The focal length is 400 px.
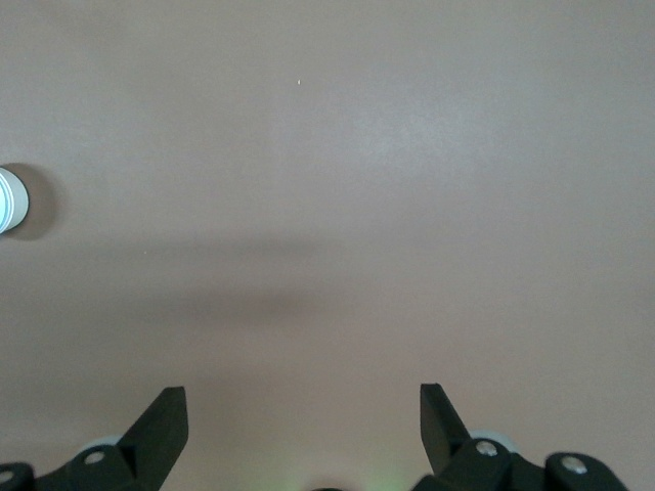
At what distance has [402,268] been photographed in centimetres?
62.3

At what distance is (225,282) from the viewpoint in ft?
2.092

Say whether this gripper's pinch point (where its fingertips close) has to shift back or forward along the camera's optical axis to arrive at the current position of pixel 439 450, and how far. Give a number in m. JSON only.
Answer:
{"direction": "back", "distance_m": 0.041}

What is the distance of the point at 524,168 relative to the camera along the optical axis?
59.0 centimetres

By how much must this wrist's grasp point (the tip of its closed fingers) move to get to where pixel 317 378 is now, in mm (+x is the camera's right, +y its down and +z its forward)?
(-10, 161, 497)

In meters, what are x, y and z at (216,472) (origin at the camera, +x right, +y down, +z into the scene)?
(-0.202, 0.401, 0.699)

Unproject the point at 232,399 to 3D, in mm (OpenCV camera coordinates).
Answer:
(-166, 260, 672)

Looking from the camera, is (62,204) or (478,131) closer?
(478,131)

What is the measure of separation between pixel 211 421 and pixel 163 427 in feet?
2.043

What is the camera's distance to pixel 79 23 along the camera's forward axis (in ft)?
1.892

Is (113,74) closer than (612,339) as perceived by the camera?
Yes

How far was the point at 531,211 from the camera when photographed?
1.970ft

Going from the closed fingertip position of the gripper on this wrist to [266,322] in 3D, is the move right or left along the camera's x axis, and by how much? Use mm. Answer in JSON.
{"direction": "left", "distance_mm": 93}

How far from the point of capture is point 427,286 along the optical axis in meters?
0.627

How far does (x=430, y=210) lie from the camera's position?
0.605 m

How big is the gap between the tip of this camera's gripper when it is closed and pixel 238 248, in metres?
0.485

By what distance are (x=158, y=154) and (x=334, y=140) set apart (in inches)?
10.69

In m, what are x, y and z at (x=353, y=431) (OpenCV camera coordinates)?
(0.040, 0.315, 0.675)

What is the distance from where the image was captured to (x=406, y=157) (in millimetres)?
593

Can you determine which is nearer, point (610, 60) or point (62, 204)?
point (610, 60)

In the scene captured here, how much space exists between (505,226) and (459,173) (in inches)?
4.32

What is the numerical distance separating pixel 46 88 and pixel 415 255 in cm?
61.7

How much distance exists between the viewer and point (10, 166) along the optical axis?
613 mm

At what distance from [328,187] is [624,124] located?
0.445 m

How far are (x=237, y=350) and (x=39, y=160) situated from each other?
433mm
